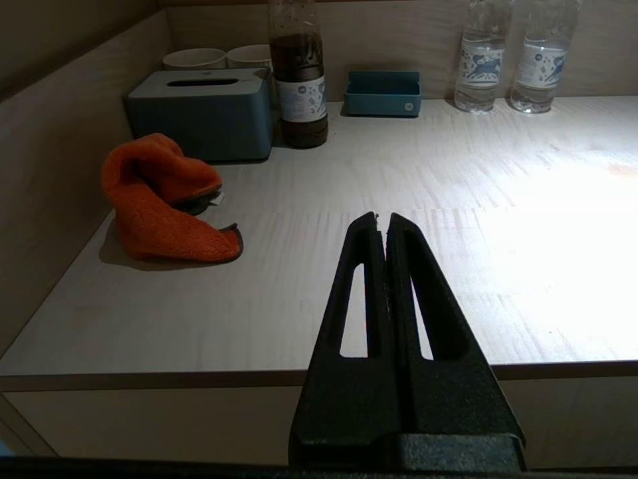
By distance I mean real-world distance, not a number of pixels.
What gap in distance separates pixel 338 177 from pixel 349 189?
32 millimetres

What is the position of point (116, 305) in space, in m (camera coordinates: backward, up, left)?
(-0.376, -0.056, 0.172)

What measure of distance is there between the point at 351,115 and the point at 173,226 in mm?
375

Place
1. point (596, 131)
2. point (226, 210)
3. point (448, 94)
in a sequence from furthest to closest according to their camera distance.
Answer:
point (448, 94), point (596, 131), point (226, 210)

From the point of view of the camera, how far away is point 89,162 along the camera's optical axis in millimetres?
455

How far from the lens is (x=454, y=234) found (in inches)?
16.69

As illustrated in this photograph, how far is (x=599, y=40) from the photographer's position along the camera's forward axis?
640mm

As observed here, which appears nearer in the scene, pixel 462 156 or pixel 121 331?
pixel 121 331

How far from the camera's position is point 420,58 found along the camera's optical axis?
0.672 m

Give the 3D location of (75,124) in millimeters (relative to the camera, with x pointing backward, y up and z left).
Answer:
(-432, 112, 237)

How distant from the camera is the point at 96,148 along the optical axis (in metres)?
0.467

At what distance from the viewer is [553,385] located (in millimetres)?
314

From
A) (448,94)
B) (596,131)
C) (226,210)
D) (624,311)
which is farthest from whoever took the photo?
(448,94)

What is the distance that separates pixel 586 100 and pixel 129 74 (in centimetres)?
68.4

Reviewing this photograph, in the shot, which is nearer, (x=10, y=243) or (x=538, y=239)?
(x=10, y=243)

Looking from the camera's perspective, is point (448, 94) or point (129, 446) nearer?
point (129, 446)

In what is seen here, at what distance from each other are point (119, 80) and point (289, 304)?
35.5cm

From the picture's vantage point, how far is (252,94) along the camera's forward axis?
0.511 metres

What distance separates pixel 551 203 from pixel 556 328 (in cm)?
18.5

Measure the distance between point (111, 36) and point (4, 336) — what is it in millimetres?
352

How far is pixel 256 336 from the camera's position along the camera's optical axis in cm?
33.8

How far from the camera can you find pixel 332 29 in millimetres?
653

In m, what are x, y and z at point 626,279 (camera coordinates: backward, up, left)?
(-0.359, -0.035, -0.268)
